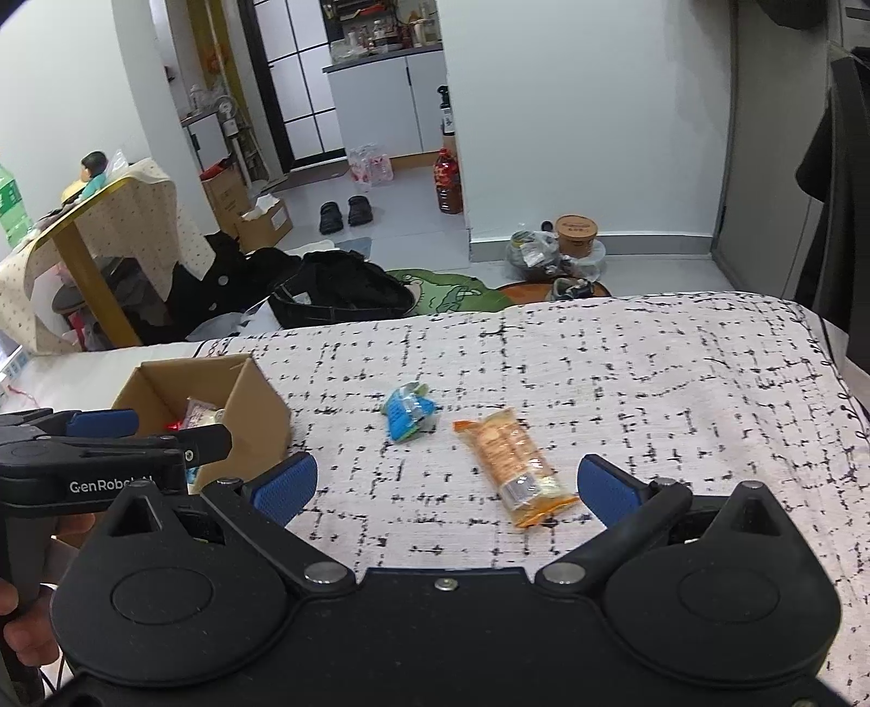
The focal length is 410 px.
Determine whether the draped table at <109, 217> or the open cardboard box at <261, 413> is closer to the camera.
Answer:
the open cardboard box
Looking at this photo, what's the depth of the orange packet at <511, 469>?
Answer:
277 mm
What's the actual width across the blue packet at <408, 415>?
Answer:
43 mm
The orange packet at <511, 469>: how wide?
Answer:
43 mm
